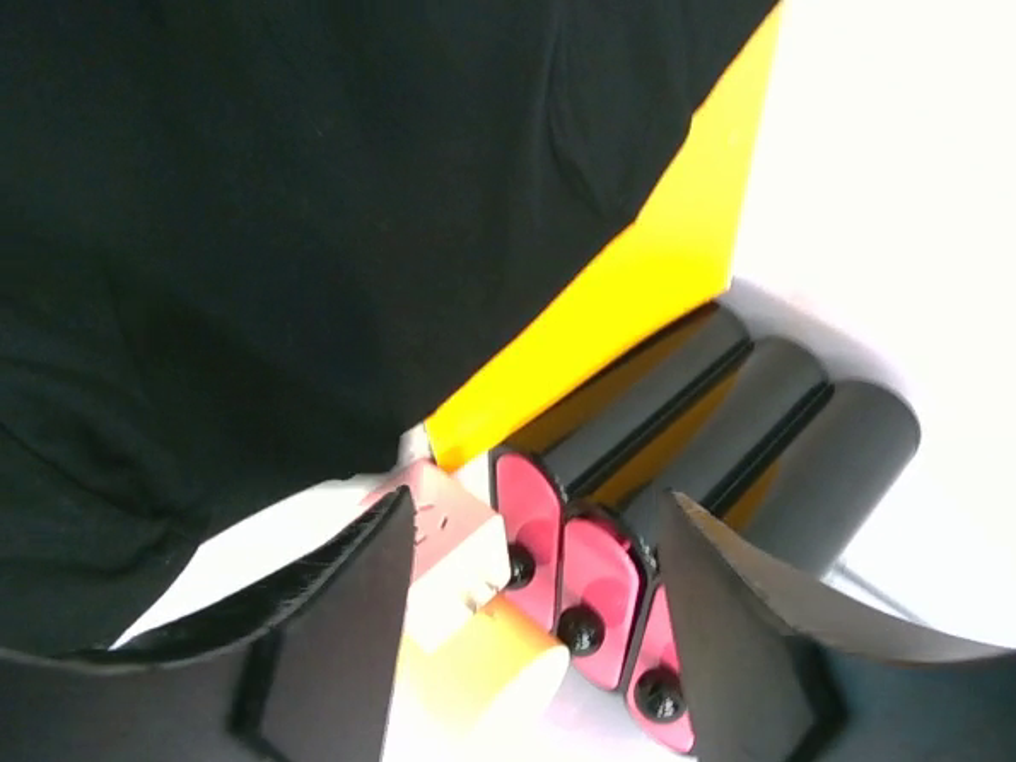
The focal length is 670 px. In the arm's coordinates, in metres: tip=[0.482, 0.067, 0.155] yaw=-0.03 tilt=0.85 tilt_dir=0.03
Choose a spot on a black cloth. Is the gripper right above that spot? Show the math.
Black cloth: at (286, 214)
Going straight down, the gripper lands at: (222, 276)
Gap right in the image ≈ 0.026 m
Gap up in the image ≈ 0.011 m
Image right, in the arm's axes = (cos(yaw), sin(yaw)) = (cos(-0.03), sin(-0.03)) = (1.000, -0.030)
Image up, in the arm's axes = (-sin(yaw), cos(yaw)) = (0.030, 1.000)
Move = gap right × image right + gap up × image up = 0.026 × (1.000, -0.030) + 0.011 × (0.030, 1.000) = (0.026, 0.010) m
Target = tip + move = (0.482, 0.067) + (0.026, 0.010) = (0.508, 0.077) m
Distance to move = √(0.026² + 0.010²) = 0.028 m
Lined up (within 0.02 m)? 0.028 ≥ 0.02, so no
